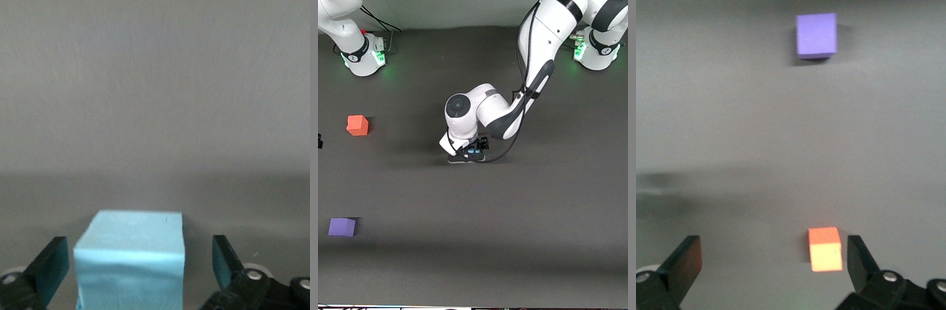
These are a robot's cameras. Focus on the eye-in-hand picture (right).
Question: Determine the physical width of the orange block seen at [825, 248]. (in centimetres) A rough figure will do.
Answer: 6 centimetres

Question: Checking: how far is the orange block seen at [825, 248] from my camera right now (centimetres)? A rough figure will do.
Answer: 50 centimetres

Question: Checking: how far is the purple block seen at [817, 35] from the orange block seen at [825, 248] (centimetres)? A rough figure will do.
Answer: 39 centimetres

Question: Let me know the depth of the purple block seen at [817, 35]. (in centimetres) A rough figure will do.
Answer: 40 centimetres

